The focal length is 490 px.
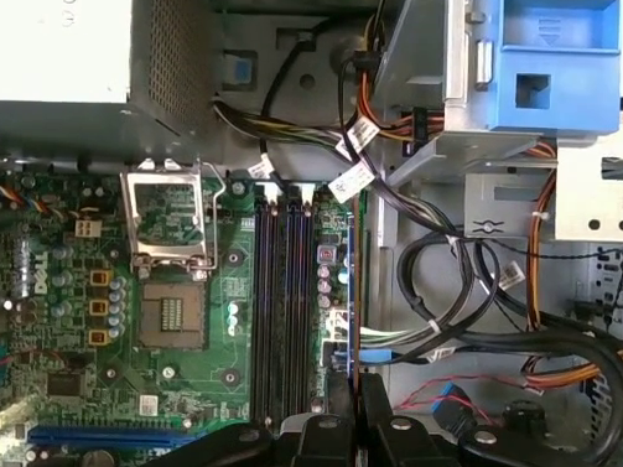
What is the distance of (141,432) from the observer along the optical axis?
305 millimetres

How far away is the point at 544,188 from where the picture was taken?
258 millimetres

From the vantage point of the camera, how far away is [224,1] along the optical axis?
0.986 ft

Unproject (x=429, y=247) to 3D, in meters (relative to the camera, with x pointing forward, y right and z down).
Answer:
(0.322, 0.078, 0.009)

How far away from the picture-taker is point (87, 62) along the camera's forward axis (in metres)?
0.165

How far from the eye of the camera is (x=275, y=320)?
0.992 ft

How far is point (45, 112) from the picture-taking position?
7.18 inches

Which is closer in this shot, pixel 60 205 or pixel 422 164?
pixel 422 164

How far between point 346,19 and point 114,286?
0.734 feet

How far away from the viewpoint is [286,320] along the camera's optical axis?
0.991 feet

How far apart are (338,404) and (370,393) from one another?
1.2 centimetres

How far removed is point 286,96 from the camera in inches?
12.51

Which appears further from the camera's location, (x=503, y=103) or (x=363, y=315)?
(x=363, y=315)

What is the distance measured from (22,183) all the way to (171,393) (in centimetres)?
16.1

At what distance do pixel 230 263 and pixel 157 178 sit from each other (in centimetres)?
6.7

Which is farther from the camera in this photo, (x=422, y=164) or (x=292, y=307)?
(x=292, y=307)

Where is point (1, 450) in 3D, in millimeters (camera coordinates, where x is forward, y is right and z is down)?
(311, -197, 138)

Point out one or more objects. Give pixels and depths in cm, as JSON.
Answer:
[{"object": "processor socket", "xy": [178, 307], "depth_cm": 30.8}]
